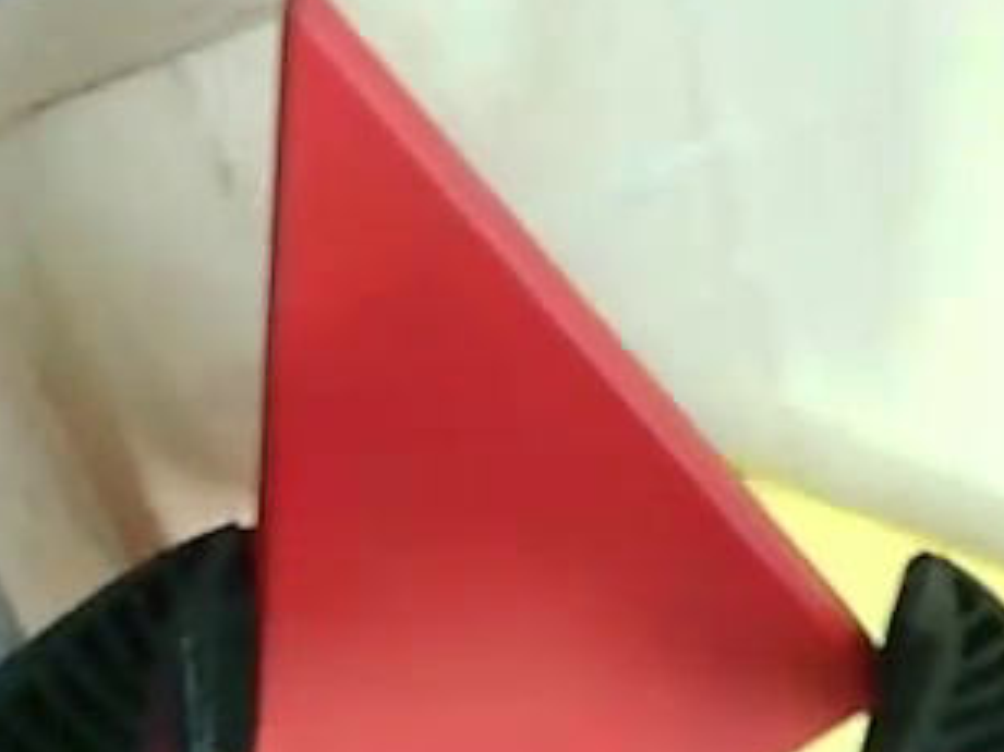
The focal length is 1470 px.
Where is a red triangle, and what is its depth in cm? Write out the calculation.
Position in the image: (544, 632)
Endpoints: (261, 533), (804, 561)
Span in the image = sqrt((804 - 261)^2 + (561 - 533)^2) = 544 px
True span ≈ 3.8 cm
Depth = focal length * true span / span in the image = 1470 * 3.8 / 544 = 10.3 cm
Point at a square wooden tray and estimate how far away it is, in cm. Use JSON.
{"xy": [806, 1], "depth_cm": 13.3}
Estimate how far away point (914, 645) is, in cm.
10.5
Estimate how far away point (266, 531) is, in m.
0.10
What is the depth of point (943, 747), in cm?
9.4
